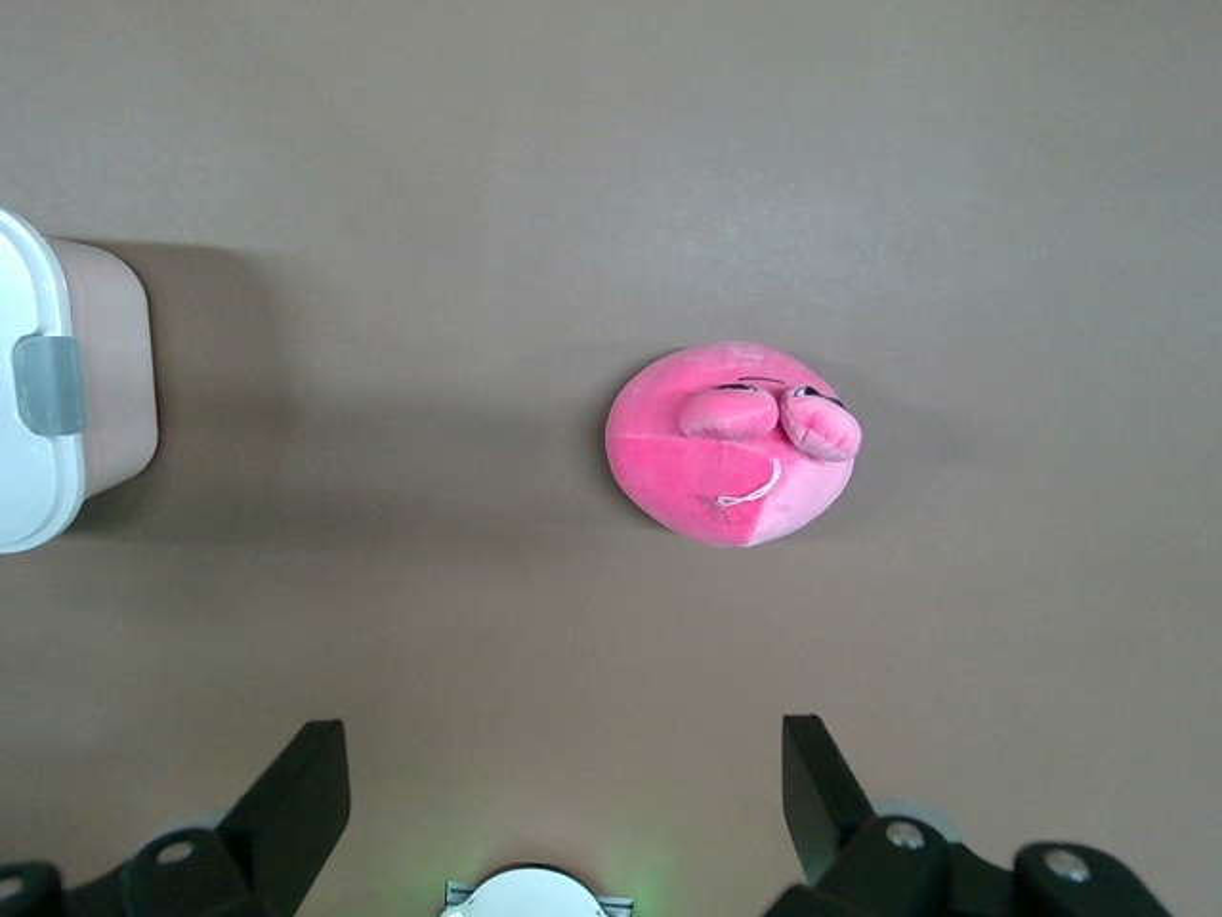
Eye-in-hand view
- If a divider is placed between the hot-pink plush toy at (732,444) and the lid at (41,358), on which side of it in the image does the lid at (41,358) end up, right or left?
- left
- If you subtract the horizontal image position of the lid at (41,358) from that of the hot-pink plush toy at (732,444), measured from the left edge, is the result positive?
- yes
